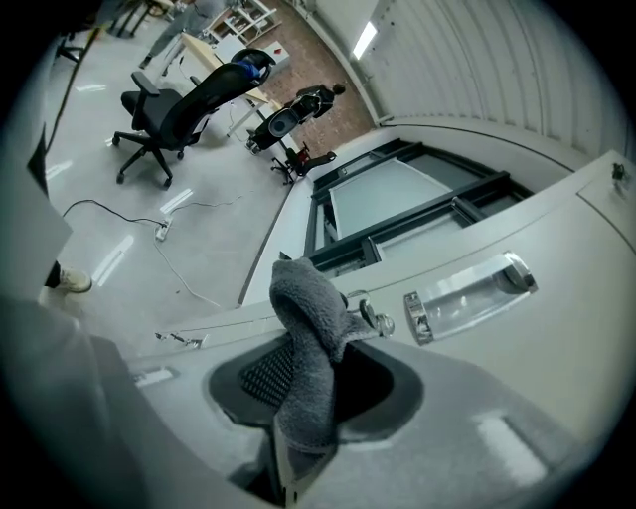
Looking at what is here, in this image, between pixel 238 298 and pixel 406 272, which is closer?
pixel 406 272

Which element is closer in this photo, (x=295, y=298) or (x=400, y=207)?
(x=295, y=298)

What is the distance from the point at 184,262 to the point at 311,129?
4.232 meters

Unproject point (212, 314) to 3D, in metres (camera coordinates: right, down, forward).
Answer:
(-0.725, 0.408, 0.852)

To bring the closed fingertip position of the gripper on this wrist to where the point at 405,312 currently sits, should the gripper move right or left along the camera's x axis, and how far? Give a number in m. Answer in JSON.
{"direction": "right", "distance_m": 0.075}

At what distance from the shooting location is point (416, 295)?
107 mm

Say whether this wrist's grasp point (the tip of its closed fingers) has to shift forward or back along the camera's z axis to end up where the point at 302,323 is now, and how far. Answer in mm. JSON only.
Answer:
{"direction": "back", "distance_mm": 22}

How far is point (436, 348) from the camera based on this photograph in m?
0.076

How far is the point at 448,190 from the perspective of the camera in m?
1.127

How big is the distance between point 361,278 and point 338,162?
3.608 metres

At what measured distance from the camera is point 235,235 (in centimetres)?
130.9

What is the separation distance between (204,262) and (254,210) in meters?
0.972

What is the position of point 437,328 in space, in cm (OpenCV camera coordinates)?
(8.4, 5.2, 8.3)

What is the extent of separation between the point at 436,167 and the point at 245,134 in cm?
315.0

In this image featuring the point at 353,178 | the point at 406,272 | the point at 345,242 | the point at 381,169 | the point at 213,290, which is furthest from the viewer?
the point at 353,178

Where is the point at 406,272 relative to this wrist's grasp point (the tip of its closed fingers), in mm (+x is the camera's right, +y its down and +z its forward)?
(87, -36, 19)

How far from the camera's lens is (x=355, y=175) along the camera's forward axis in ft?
8.103

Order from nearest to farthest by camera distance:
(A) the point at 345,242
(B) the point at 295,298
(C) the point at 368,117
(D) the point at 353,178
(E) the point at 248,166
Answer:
(B) the point at 295,298 < (A) the point at 345,242 < (E) the point at 248,166 < (D) the point at 353,178 < (C) the point at 368,117

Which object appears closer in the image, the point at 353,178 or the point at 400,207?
the point at 400,207

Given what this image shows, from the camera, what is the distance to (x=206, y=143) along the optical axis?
4.235 feet

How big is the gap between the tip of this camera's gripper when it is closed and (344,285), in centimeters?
6.4

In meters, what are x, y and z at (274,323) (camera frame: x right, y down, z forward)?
(-0.055, 0.086, 0.173)

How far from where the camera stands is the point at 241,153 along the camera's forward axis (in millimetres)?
1871

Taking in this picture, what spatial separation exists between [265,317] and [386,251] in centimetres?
120.0

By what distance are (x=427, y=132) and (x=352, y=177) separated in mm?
1485

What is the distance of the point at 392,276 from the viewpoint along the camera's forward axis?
0.132 meters

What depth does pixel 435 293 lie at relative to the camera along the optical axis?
9.9 cm
